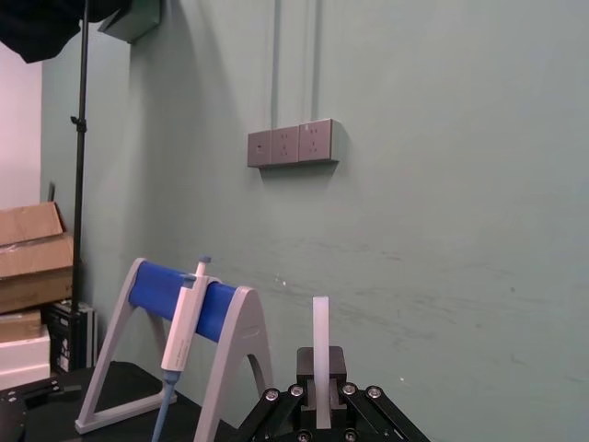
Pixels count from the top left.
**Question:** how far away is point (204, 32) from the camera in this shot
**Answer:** Maybe 1115 millimetres.

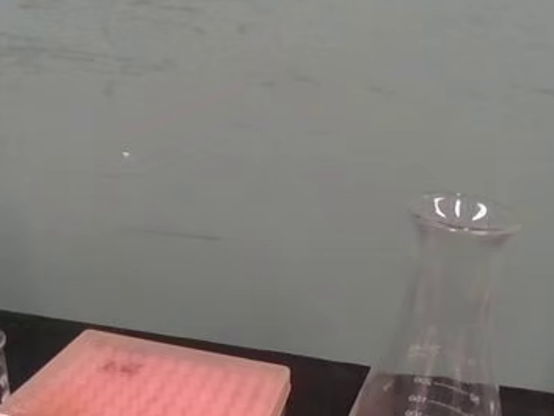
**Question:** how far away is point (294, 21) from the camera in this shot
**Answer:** Maybe 605 millimetres.

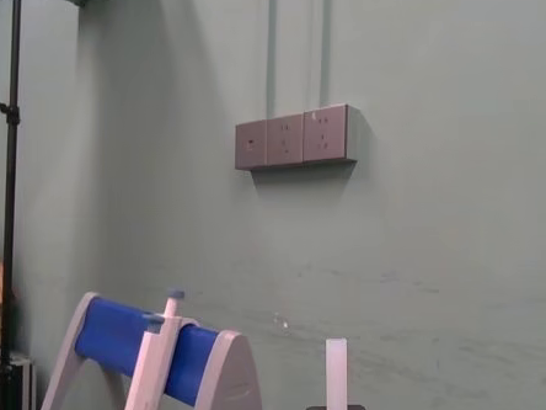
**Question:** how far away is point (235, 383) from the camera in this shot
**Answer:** Maybe 421 millimetres.

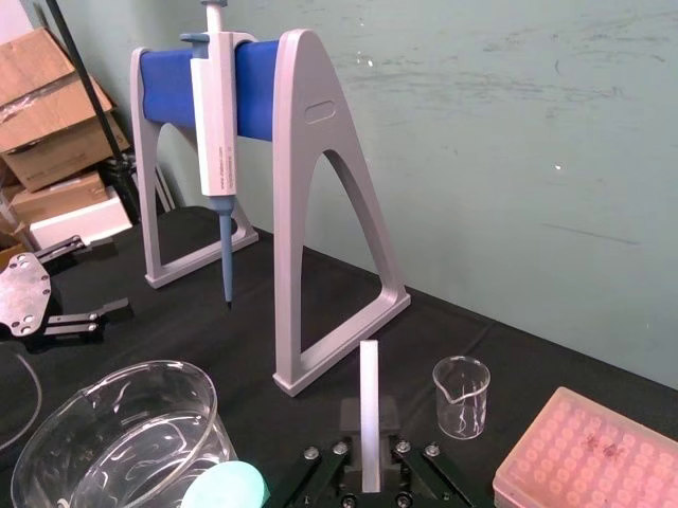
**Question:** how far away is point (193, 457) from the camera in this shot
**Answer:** Maybe 185 millimetres.

